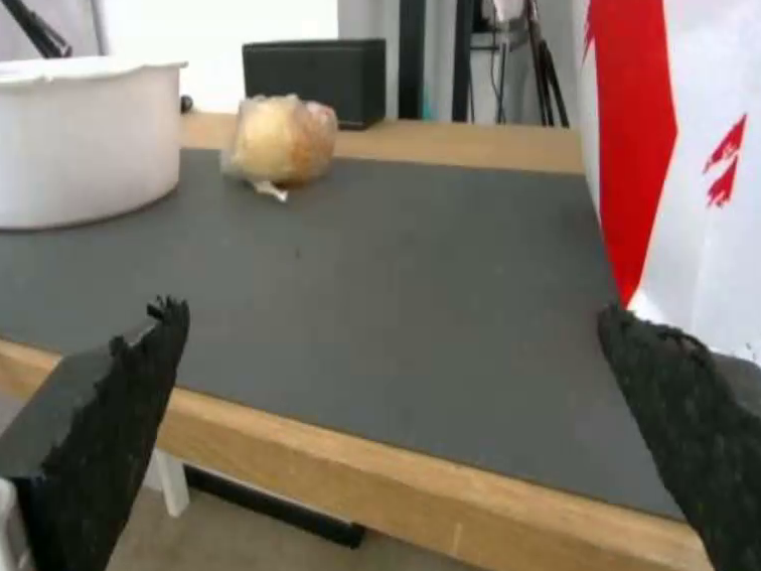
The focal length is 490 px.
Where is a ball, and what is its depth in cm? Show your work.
Position in the image: (282, 141)
Edge pixels: (235, 128), (330, 163)
Apparent size = √((330 - 235)² + (163 - 128)²) = 101 px
Actual size ≈ 9.7 cm
Depth = focal length × actual size / apparent size = 490 × 9.7 / 101 = 47.1 cm
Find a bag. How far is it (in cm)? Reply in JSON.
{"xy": [724, 158], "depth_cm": 17.2}
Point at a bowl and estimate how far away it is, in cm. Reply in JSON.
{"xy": [49, 141], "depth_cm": 37.6}
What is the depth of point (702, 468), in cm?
8.9
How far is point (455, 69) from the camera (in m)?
1.417
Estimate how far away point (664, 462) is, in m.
0.099
